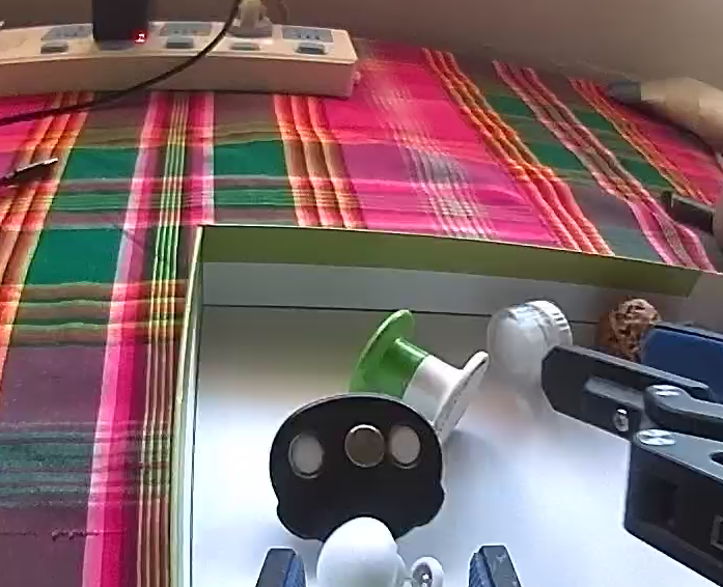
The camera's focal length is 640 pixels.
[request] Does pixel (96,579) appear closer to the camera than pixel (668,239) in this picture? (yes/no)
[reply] yes
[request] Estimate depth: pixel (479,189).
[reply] 12.9 inches or so.
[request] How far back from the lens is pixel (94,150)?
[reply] The camera is 12.1 inches from pixel (94,150).
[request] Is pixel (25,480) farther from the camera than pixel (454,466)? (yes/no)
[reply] no
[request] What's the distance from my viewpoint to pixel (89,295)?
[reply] Somewhere near 8.8 inches.
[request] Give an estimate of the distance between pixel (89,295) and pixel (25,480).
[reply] Around 3.2 inches.
